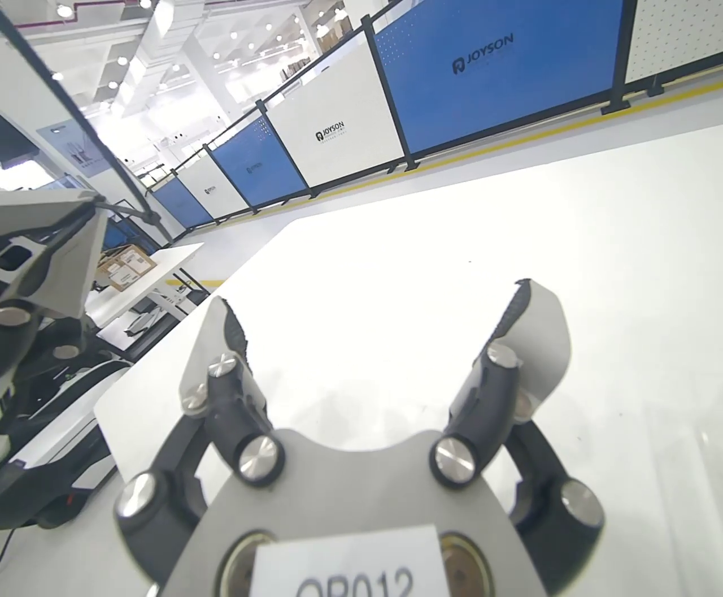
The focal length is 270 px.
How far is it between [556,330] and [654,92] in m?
2.330

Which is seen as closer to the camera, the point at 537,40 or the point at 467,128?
the point at 537,40

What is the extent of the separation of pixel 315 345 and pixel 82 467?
69.38 inches

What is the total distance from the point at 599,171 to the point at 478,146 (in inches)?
79.65

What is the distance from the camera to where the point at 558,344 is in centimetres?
8.3

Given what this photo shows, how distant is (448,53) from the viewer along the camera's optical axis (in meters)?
1.756

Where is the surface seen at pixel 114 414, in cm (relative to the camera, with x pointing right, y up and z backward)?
(-40.0, -20.3, -39.3)

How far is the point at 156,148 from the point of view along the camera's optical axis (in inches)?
179.03

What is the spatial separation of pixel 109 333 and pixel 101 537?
155.0cm

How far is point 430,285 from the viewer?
0.305m

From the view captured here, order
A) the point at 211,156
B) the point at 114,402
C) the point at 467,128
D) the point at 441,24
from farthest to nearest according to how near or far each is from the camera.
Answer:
the point at 211,156, the point at 467,128, the point at 441,24, the point at 114,402

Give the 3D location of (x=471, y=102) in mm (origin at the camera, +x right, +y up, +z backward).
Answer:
(776, 1353, -1883)

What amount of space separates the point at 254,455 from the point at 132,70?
6885 mm

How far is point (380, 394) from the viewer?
0.231m

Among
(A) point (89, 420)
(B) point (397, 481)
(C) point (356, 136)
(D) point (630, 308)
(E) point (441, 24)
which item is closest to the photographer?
(B) point (397, 481)

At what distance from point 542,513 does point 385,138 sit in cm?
266.3

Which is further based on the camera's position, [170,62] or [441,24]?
[170,62]

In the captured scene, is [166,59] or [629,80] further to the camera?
[166,59]

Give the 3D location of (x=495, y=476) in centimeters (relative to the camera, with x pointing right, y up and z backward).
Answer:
(7.9, -11.7, -15.6)

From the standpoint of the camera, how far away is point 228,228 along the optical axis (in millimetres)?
3635

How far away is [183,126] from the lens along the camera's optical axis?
4796mm

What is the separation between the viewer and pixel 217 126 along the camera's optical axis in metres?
4.846

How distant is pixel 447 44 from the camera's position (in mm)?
1728
